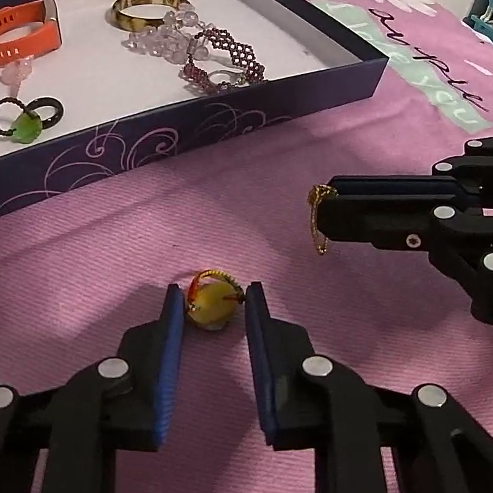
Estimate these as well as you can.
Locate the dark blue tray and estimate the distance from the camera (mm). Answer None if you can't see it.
(62,189), 151 mm
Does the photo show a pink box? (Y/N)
N.
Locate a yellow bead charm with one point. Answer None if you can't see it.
(208,311)
